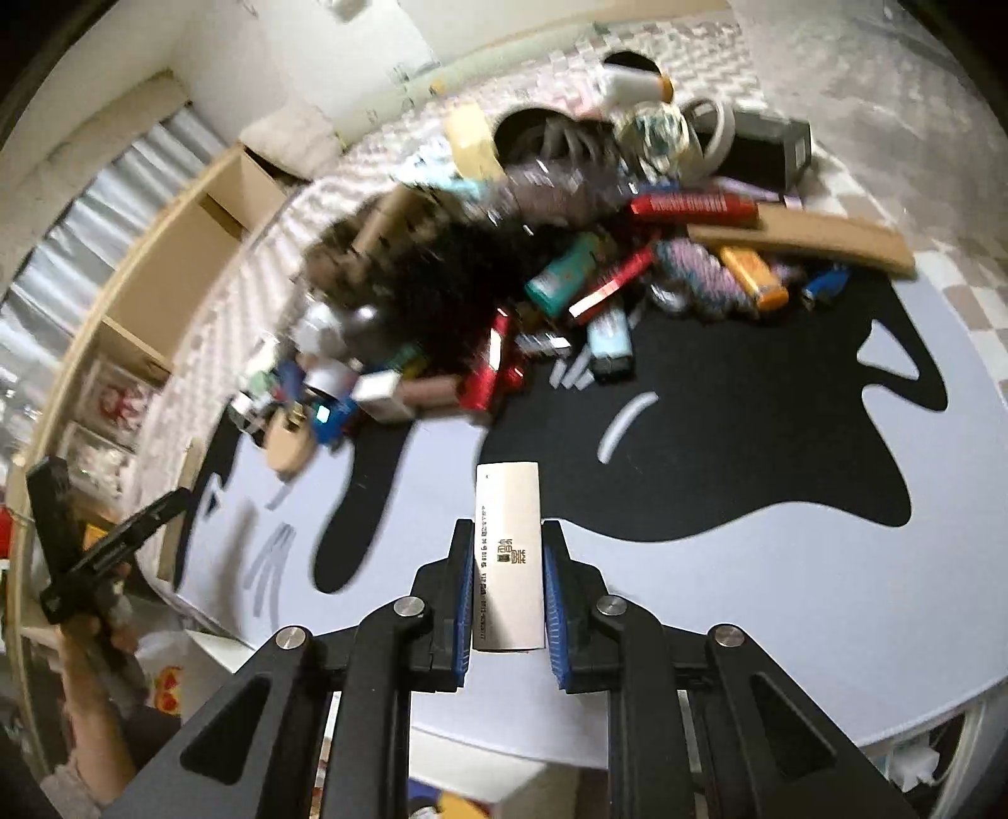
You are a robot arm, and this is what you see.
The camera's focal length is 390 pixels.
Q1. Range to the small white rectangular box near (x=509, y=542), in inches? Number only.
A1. 4.0

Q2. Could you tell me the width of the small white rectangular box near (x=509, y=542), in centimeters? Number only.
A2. 1.8

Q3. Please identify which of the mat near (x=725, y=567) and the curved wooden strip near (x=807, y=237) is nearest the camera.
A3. mat

